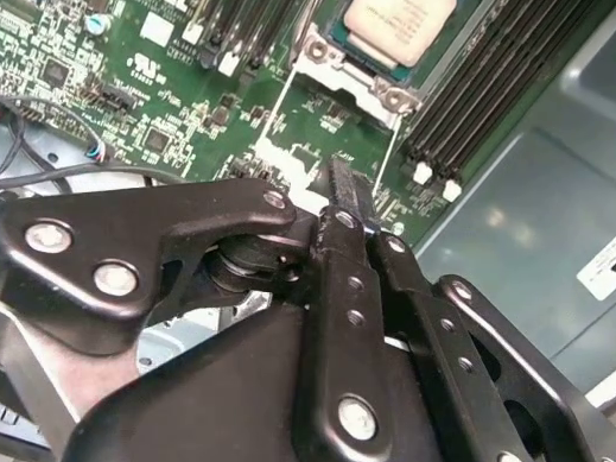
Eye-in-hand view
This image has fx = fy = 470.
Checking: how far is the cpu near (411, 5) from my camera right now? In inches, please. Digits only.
8.6
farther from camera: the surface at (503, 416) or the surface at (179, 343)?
surface at (179, 343)
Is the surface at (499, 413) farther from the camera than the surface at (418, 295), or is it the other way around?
surface at (418, 295)
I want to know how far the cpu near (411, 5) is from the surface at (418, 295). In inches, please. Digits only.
6.7
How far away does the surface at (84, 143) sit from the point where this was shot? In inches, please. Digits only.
10.1
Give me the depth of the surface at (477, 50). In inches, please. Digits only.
9.2
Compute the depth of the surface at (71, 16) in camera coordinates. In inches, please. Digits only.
8.8
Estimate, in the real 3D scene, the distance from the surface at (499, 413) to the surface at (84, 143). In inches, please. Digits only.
9.9
